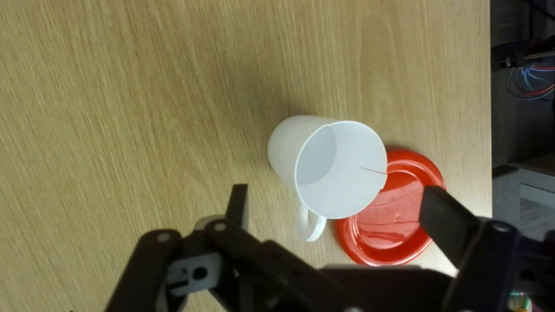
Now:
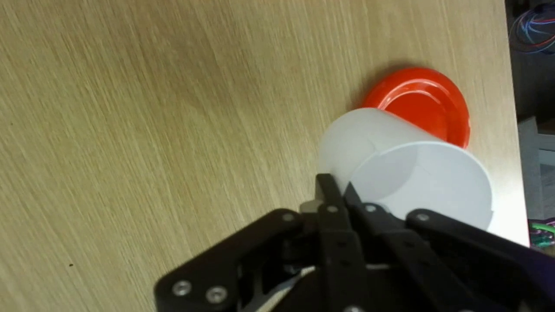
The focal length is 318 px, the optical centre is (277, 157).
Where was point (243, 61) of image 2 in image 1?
[244, 140]
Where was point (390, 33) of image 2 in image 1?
[381, 117]
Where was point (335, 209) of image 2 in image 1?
on the gripper
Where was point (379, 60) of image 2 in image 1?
hidden
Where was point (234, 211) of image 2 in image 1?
hidden
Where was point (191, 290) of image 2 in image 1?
on the gripper
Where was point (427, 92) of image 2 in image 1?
[410, 171]
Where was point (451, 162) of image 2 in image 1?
hidden
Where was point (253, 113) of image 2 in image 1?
[248, 185]
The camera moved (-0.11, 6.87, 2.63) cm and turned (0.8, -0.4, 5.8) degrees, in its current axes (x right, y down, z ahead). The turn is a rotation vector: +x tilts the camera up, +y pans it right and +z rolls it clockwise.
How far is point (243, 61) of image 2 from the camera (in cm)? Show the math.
Match in image 1: (244, 140)
Lens distortion: small
With the camera's turn undone = (244, 140) rotated by (-0.8, 0.4, -5.8) degrees = (245, 148)
Shift in y = 148 - 61 = 87 px
Pixels from centre = 148 - 157 = -9 px
Depth = (focal length × move down - pixels from centre × move ahead) / shift = (318 × 6.87 - (-9) × 2.63) / 87 = (2184.66 - (-23.67)) / 87 = 2208.33 / 87 = 25.4 cm
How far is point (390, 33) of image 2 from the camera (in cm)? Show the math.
Match in image 1: (381, 117)
Lens distortion: small
With the camera's turn undone = (381, 117) rotated by (-0.8, 0.4, -5.8) degrees = (379, 111)
Shift in y = 111 - 33 = 78 px
Pixels from centre = 111 - 157 = -46 px
Depth = (focal length × move down - pixels from centre × move ahead) / shift = (318 × 6.87 - (-46) × 2.63) / 78 = (2184.66 - (-120.98)) / 78 = 2305.64 / 78 = 29.6 cm
